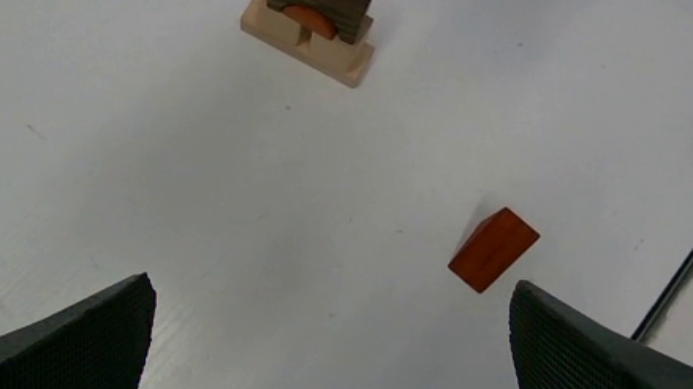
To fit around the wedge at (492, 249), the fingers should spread 0.033 m.
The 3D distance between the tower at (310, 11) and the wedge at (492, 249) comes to 0.187 m.
